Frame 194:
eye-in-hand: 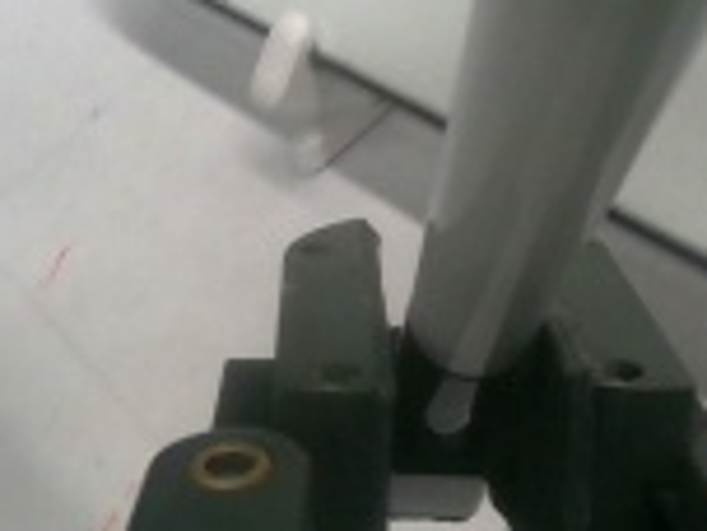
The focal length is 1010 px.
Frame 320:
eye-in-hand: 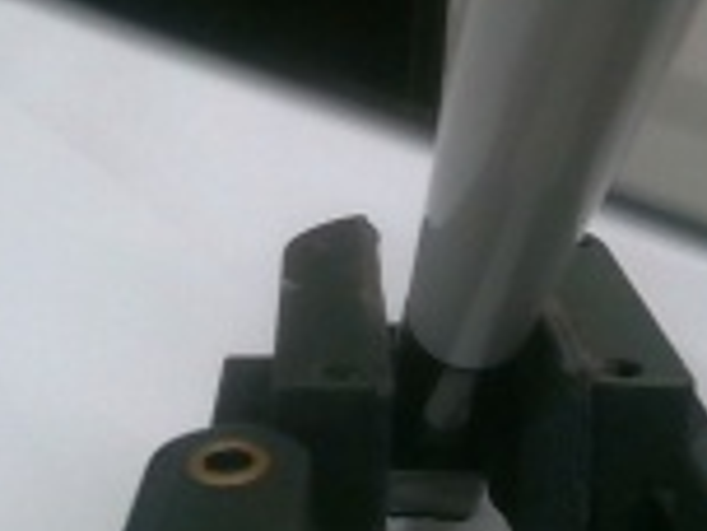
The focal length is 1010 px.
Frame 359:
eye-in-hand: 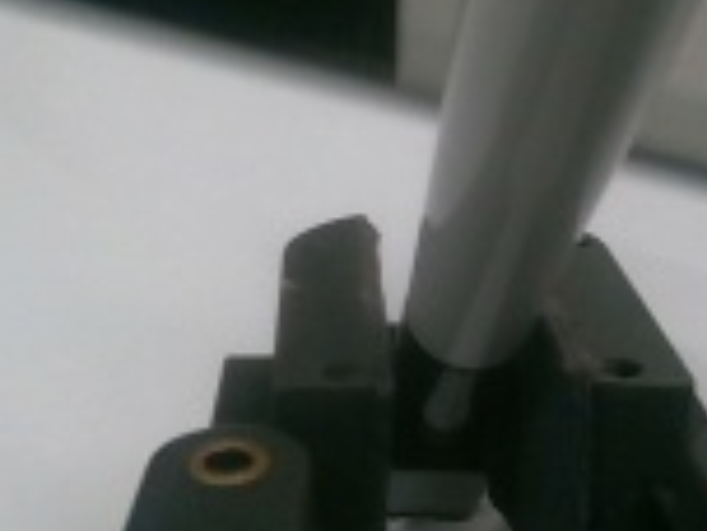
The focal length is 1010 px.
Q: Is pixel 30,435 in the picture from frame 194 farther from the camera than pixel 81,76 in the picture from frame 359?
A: yes
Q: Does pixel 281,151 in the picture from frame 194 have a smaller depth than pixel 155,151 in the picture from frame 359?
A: no
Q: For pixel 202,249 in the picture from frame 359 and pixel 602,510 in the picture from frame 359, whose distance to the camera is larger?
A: pixel 202,249 in the picture from frame 359
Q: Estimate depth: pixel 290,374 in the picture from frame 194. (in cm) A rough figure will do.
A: 8 cm
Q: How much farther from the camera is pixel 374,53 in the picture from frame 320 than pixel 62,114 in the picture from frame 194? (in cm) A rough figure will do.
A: 122 cm
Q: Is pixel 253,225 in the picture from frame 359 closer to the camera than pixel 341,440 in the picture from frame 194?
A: no
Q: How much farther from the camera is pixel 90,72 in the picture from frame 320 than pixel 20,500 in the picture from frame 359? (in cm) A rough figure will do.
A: 3 cm
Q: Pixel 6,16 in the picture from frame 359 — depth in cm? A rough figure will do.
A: 18 cm
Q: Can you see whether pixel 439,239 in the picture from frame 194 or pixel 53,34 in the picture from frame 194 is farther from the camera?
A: pixel 53,34 in the picture from frame 194
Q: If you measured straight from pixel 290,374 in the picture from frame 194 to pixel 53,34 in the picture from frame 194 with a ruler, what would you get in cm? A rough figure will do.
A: 28 cm
